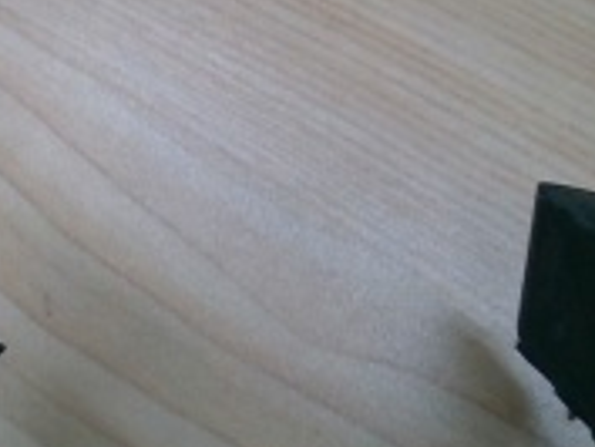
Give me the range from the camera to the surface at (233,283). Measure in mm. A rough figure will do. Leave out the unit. 117
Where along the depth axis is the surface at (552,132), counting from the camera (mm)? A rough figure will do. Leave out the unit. 134
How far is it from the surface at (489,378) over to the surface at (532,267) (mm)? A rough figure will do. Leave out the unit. 26
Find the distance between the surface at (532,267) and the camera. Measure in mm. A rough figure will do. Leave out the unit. 94
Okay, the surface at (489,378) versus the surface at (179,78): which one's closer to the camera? surface at (489,378)
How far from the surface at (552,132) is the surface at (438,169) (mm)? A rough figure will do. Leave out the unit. 22
